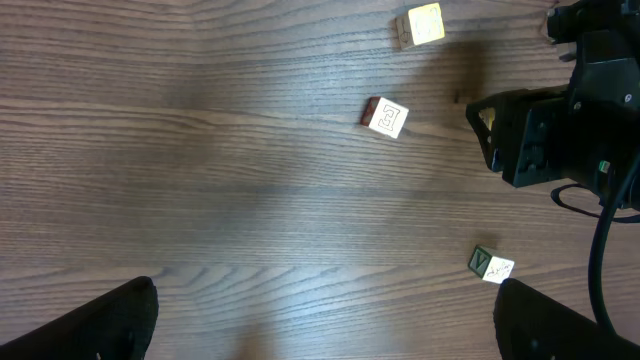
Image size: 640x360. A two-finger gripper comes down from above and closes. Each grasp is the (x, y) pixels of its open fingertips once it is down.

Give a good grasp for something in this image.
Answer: [[469, 280], [501, 242]]

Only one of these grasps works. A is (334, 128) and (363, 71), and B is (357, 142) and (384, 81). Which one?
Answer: B

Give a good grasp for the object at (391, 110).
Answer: [[354, 107], [405, 124]]

